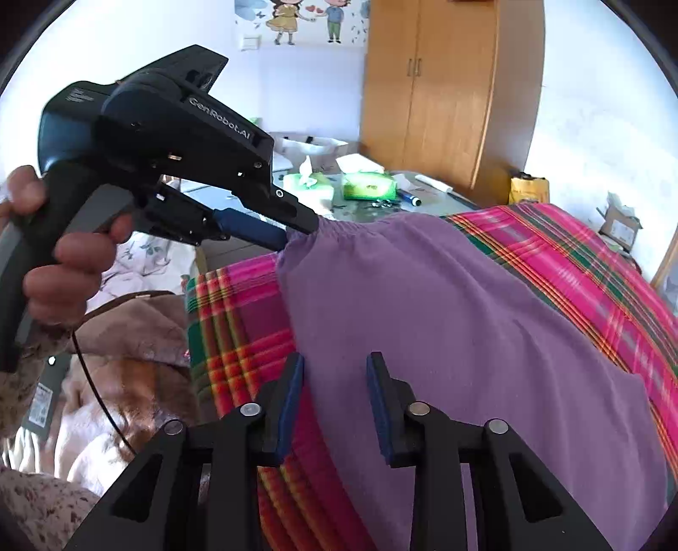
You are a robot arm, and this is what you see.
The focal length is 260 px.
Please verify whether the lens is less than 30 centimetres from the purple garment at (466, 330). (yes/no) yes
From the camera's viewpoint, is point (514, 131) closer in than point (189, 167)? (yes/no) no
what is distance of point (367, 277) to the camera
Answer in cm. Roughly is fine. 17
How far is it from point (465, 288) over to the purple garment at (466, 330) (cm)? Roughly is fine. 3
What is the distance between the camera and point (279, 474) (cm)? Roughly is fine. 10
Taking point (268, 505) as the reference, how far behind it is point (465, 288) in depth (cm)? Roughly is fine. 8
